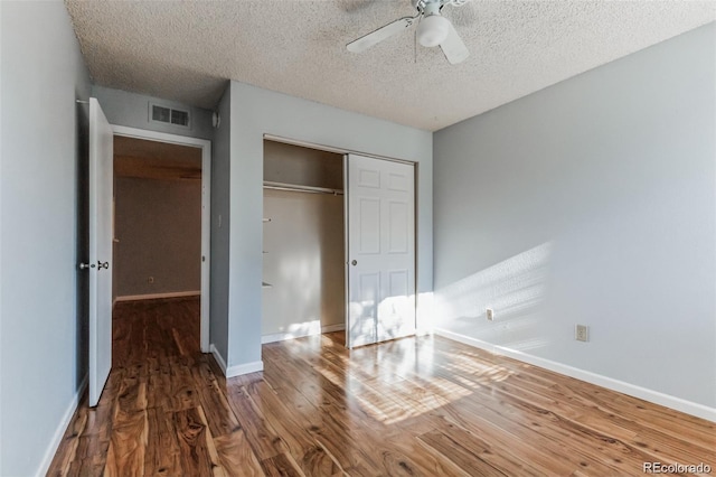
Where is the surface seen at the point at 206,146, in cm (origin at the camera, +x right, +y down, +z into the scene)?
(-157, -95, 355)

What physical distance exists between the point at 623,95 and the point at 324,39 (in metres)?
2.24

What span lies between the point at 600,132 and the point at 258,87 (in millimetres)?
2849

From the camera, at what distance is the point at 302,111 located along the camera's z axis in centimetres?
330

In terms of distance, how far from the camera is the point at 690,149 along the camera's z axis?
2.27m

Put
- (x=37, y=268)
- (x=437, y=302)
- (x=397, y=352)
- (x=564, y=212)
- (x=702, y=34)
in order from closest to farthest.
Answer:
(x=37, y=268)
(x=702, y=34)
(x=564, y=212)
(x=397, y=352)
(x=437, y=302)

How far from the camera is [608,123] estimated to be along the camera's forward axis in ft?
8.71

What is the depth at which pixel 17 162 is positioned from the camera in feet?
4.42

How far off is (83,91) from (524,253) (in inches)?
154

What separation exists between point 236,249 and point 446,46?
217cm

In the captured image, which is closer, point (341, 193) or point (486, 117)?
point (486, 117)

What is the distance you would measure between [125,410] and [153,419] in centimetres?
27

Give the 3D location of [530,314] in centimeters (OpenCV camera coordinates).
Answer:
(160, 70, 317)

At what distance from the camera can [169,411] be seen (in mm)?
2268

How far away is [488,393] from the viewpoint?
101 inches

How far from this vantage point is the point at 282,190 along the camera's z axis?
13.3 ft

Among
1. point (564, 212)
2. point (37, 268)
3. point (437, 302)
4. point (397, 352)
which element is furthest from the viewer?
point (437, 302)

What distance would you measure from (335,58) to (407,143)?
1694mm

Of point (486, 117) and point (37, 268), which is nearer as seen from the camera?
point (37, 268)

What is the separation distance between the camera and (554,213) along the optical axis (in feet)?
9.84

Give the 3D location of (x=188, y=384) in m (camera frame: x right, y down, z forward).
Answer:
(-1.33, 1.15, 2.70)

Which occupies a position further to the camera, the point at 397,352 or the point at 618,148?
the point at 397,352

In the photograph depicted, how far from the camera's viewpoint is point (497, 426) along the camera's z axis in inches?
83.0
